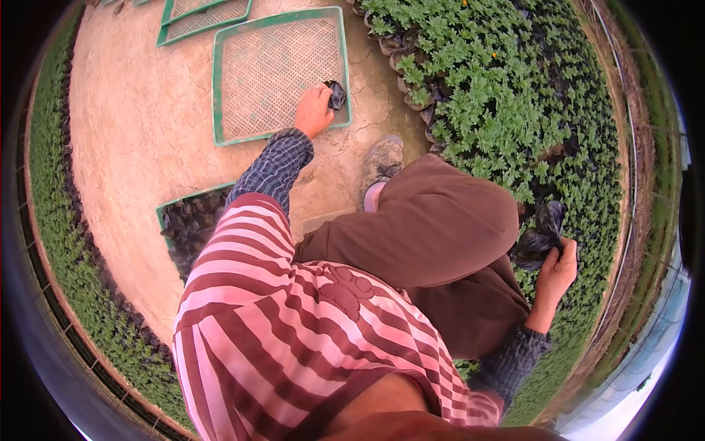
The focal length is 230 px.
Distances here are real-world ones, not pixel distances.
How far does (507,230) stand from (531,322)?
0.21 meters

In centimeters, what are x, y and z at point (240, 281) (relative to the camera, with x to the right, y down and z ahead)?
(-8.6, 4.7, 15.9)

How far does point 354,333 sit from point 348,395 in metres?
0.07

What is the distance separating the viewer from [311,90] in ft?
1.59

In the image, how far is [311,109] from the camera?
485mm

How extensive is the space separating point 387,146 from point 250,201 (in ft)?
1.48

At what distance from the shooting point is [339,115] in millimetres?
601

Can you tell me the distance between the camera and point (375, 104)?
61.2cm

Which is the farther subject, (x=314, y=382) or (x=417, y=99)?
(x=417, y=99)

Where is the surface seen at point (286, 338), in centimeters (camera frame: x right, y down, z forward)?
(-4.9, 8.9, 15.2)

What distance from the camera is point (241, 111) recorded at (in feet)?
1.89

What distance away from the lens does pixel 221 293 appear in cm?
14.0

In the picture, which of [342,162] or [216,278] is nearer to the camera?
[216,278]

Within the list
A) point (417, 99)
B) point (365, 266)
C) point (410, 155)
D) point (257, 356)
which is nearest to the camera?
point (257, 356)

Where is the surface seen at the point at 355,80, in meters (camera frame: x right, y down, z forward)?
(0.015, -0.423, 0.586)

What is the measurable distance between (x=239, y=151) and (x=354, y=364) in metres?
0.68

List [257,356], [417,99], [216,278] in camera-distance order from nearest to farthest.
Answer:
[257,356] → [216,278] → [417,99]

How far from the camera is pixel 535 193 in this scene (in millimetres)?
676

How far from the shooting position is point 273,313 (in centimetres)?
15.5

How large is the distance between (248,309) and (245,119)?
0.63m

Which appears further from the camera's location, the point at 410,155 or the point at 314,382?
the point at 410,155

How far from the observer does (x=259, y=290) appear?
6.30 inches

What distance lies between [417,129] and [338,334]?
0.63 meters
